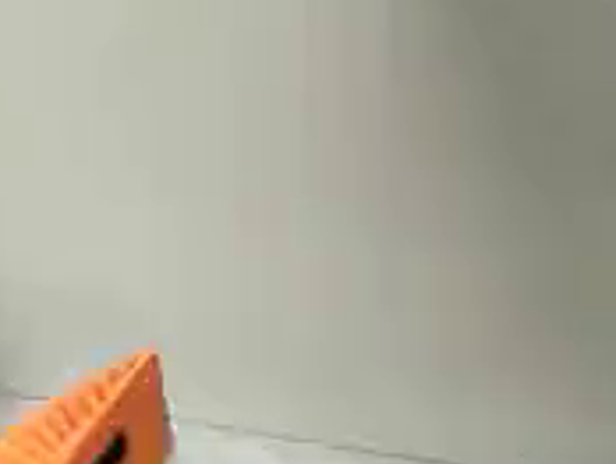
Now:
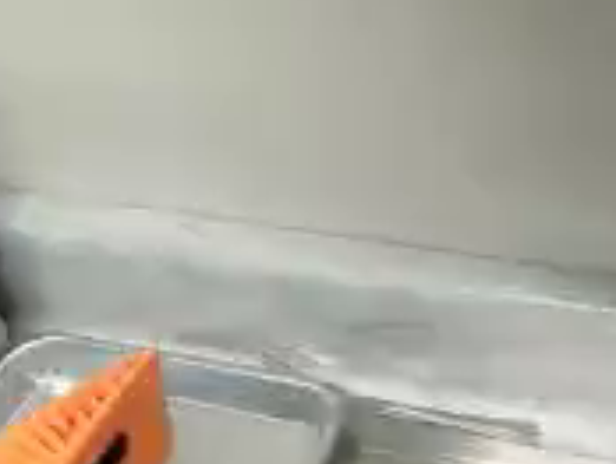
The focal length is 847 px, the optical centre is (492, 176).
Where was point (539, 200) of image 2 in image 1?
[533, 415]
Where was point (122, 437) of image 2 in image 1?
on the gripper
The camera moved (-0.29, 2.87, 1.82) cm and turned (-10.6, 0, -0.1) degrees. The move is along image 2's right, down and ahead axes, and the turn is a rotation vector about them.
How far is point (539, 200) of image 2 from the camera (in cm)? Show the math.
Same point in image 1: (533, 415)
Lens distortion: small
Corrected for the turn = (533, 415) rotated by (10.6, 0, 0.1) degrees = (531, 253)
Shift in y = 253 - 200 = 53 px
Pixels from centre = 253 - 176 = 77 px
Depth = (focal length * move down - pixels from centre * move ahead) / shift = (847 * 2.87 - 77 * 1.82) / 53 = (2430.89 - 140.14) / 53 = 2290.75 / 53 = 43.2 cm
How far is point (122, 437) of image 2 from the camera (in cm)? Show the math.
Same point in image 1: it moves with the camera, so can't triangulate
Depth by eye: about 16.3 cm
